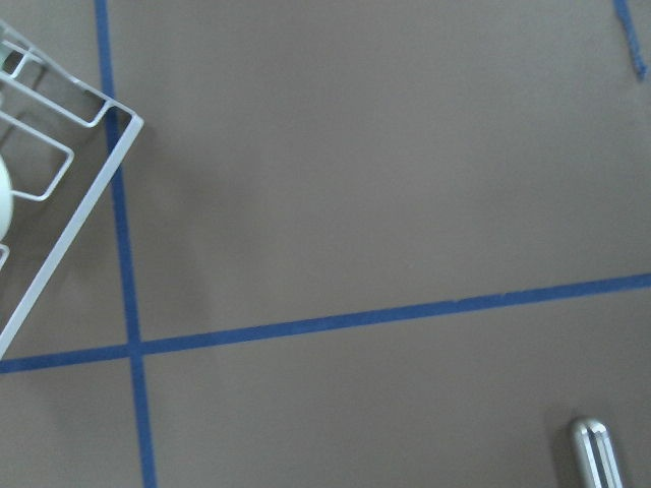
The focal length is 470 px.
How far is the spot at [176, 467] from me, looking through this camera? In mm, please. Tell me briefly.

About 335 mm.

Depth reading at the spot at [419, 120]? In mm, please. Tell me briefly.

The spot at [419, 120] sits about 351 mm away.

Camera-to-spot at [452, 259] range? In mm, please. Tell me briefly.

341 mm, roughly.

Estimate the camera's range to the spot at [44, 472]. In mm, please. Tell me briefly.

Around 338 mm.

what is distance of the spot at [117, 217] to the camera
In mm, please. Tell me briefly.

It's about 353 mm away.

